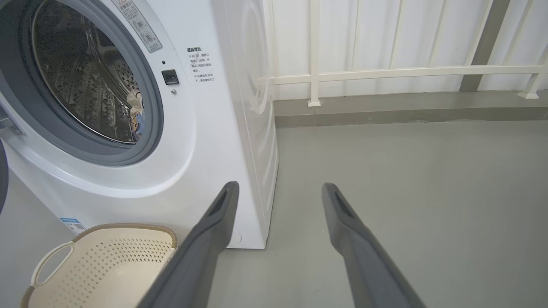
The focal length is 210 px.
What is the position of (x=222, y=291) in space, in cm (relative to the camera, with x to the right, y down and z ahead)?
(-12.0, 32.3, 48.2)

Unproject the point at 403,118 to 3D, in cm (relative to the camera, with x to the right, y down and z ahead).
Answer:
(61.6, -16.1, 100.3)

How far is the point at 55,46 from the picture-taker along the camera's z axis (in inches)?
18.04

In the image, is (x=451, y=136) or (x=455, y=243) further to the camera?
(x=451, y=136)

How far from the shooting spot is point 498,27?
87.1 cm

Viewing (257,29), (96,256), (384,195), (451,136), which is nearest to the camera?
(257,29)

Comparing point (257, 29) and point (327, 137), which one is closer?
point (257, 29)

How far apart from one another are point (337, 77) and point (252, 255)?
886 mm

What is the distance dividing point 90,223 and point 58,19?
0.504 metres

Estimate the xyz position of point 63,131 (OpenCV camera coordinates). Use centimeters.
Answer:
(-45.8, -4.4, 43.6)

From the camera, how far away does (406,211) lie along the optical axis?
601 millimetres

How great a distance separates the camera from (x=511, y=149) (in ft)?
2.468

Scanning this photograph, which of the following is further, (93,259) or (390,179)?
(390,179)

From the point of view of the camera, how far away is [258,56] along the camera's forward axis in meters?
0.480

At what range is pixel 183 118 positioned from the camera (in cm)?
36.3

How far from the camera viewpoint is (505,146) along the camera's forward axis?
0.773 m

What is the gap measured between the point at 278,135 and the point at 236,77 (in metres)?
0.730

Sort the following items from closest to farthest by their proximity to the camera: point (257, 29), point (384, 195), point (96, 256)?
point (257, 29)
point (96, 256)
point (384, 195)

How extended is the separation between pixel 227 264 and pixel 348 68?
1002mm

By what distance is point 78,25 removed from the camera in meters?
0.511

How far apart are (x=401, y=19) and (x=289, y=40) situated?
1.624 ft

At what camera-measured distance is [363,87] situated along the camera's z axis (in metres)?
1.136

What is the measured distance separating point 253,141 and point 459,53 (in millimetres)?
1154
